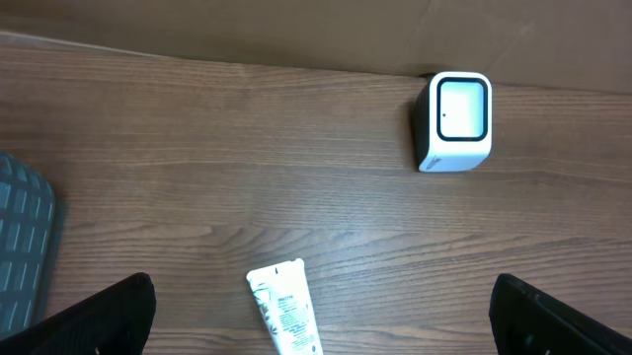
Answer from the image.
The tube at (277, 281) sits 30cm from the gripper's fingertips.
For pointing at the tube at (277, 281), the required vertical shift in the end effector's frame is down.
